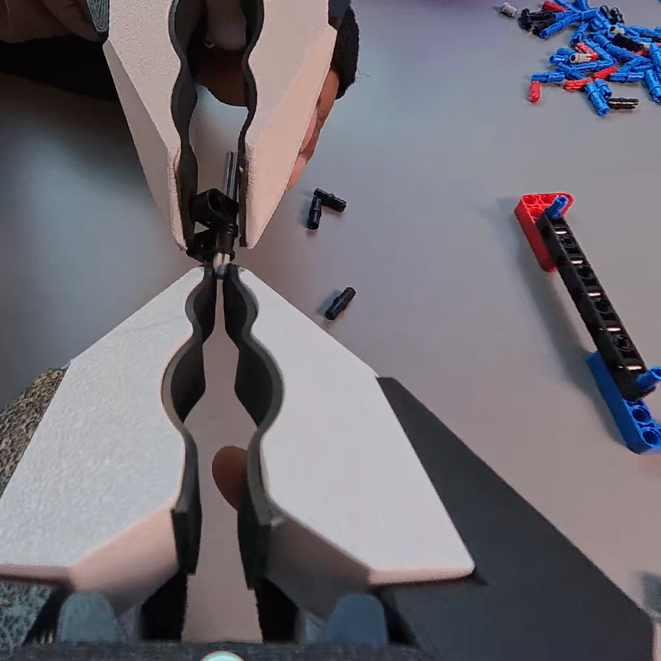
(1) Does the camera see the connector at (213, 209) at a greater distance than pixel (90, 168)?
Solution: No.
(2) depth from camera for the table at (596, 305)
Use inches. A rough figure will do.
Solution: Approximately 9 in.
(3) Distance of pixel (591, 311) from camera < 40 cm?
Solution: Yes.
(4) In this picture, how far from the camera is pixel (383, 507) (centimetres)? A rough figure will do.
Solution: Approximately 7 cm.
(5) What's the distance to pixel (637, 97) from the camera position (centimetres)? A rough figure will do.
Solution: Approximately 33 cm.
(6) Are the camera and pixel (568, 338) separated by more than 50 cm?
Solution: No.
